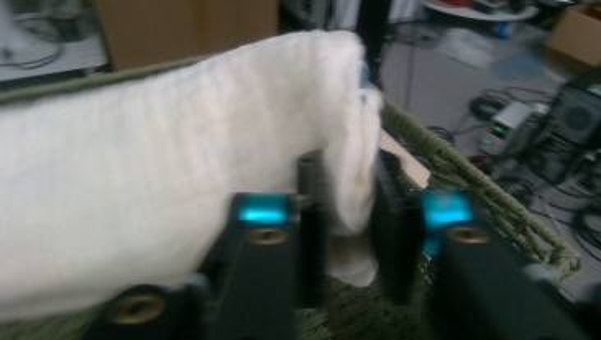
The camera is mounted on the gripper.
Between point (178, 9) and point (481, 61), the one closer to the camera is point (178, 9).
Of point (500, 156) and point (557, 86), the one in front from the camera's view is point (500, 156).
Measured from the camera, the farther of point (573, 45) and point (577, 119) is point (573, 45).
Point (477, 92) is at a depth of 179 cm.
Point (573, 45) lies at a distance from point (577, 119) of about 104 cm.
